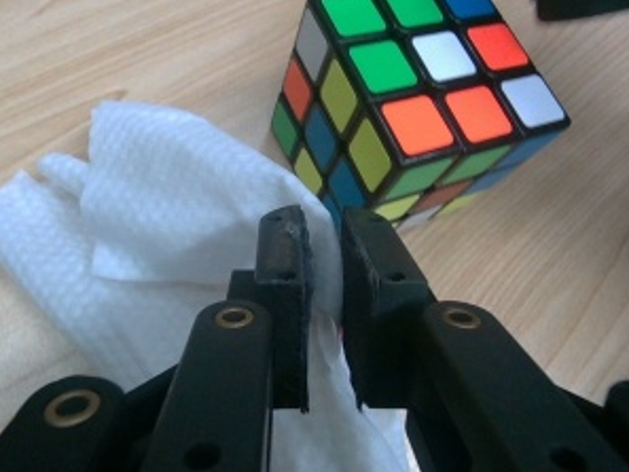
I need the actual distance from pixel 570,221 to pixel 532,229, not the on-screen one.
My estimate is 0.019 m.

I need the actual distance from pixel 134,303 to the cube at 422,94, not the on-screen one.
My estimate is 0.088 m.

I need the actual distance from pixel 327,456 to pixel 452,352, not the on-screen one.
My estimate is 0.049 m.

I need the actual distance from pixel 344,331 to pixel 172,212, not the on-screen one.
My estimate is 0.045 m.

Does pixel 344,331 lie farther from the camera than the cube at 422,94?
no

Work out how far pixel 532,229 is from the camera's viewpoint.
About 0.180 m from the camera.

